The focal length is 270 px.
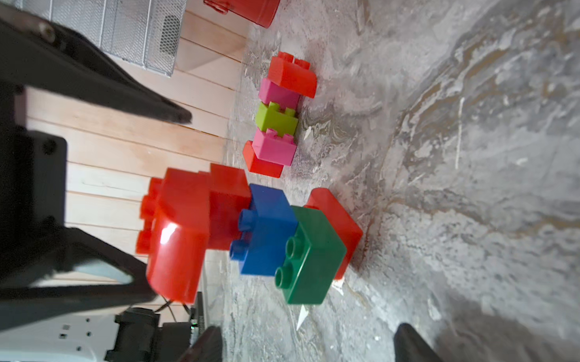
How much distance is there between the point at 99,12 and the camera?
510 mm

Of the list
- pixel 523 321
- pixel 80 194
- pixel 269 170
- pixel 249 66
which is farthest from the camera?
pixel 80 194

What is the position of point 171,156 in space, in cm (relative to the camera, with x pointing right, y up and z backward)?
(-28.8, 5.6, -67.9)

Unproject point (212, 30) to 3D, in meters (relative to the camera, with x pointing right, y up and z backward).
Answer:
(-0.172, 0.315, -0.625)

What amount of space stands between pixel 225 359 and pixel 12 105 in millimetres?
325

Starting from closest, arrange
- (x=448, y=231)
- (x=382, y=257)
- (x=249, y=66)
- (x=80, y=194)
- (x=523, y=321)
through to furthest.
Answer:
(x=523, y=321) → (x=448, y=231) → (x=382, y=257) → (x=249, y=66) → (x=80, y=194)

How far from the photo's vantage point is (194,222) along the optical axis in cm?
9.9

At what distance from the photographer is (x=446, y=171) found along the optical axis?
0.324 ft

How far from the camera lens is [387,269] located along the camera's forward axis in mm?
118

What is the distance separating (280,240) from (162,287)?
4.9cm

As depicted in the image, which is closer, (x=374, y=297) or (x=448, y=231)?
(x=448, y=231)

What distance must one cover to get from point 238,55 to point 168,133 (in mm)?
243

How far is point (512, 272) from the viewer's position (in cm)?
7.3

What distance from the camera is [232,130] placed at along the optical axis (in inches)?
23.51

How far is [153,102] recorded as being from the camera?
129mm

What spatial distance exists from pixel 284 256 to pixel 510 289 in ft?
0.283

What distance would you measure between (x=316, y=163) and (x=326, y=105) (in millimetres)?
42

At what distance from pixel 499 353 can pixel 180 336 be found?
0.497 metres

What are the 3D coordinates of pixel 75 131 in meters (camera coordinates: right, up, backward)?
(-0.461, 0.099, -0.616)

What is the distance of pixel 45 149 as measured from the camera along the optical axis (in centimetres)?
14.4

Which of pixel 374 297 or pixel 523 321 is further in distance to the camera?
pixel 374 297

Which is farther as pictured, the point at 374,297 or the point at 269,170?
the point at 269,170

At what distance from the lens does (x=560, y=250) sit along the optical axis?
0.210 feet
